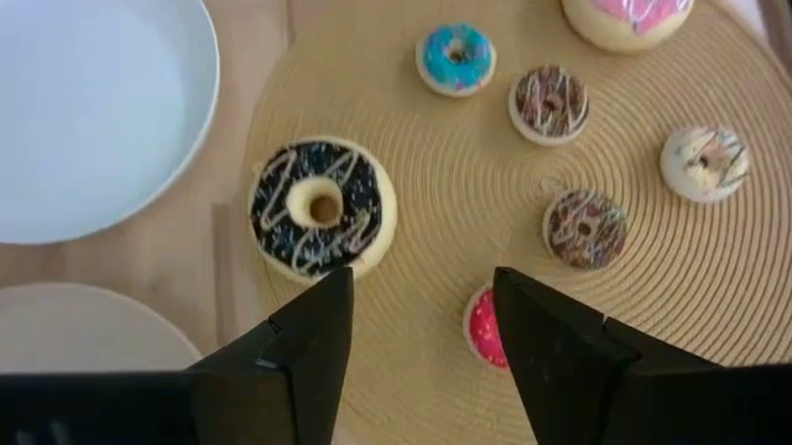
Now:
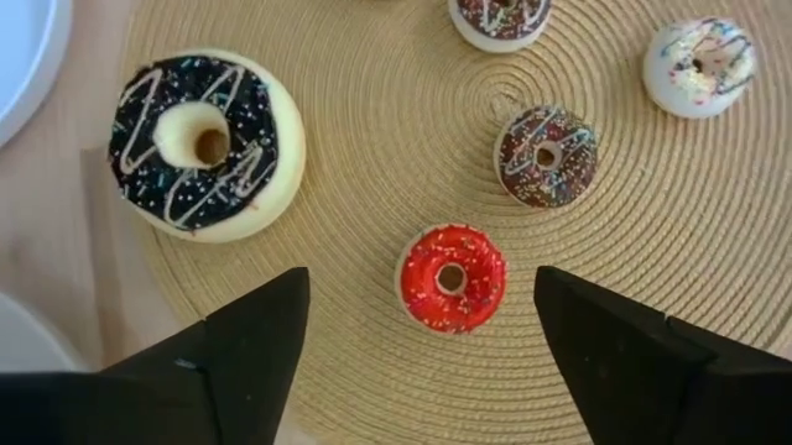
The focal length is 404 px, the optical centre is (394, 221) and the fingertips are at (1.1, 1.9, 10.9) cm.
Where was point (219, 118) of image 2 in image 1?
[336, 189]
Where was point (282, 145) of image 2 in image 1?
[384, 213]
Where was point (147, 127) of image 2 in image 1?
[282, 195]
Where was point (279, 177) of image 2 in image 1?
[380, 237]
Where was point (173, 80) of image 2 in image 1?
[304, 160]
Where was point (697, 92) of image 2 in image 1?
[704, 184]
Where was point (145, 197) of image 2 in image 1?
[278, 248]
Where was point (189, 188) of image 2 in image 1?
[313, 243]
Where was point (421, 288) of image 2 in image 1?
[487, 331]
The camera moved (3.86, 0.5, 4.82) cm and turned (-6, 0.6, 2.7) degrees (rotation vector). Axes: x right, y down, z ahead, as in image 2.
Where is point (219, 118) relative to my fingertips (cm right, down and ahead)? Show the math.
Match in image 1: (336, 189)
Lens distortion: small
Corrected for the turn = (336, 189) rotated by (6, -0.6, -2.7) degrees = (328, 149)
Disparity in x = 328 - 219 = 109 px
Pixels from centre = 328 - 394 = -66 px
Depth = (focal length · move right - pixels from centre · move ahead) / disparity = (404 · 3.86 - (-66) · 4.82) / 109 = (1559.44 - (-318.12)) / 109 = 1877.56 / 109 = 17.2 cm
Right of the camera = (x - centre x) · depth / focal length = (219 - 394) · 17.2 / 404 = -7.5 cm
Down from the camera = (y - centre y) · depth / focal length = (118 - 221) · 17.2 / 404 = -4.4 cm
Offset = (right, down, depth) - fingertips = (-7.5, -4.4, 17.2) - (1.1, 1.9, 10.9) = (-8.6, -6.3, 6.3) cm
Would the fingertips close on that exact spot? no
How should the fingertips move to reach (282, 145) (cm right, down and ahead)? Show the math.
Match in image 1: (384, 213)
Lens distortion: small
Corrected for the turn = (384, 213) rotated by (6, -0.6, -2.7) degrees = (378, 171)
Disparity in x = 378 - 282 = 96 px
Pixels from centre = 378 - 394 = -16 px
Depth = (focal length · move right - pixels from centre · move ahead) / disparity = (404 · 3.86 - (-16) · 4.82) / 96 = (1559.44 - (-77.12)) / 96 = 1636.56 / 96 = 17.0 cm
Right of the camera = (x - centre x) · depth / focal length = (282 - 394) · 17.0 / 404 = -4.7 cm
Down from the camera = (y - centre y) · depth / focal length = (145 - 221) · 17.0 / 404 = -3.2 cm
Offset = (right, down, depth) - fingertips = (-4.7, -3.2, 17.0) - (1.1, 1.9, 10.9) = (-5.8, -5.1, 6.1) cm
Would the fingertips close on that exact spot? no
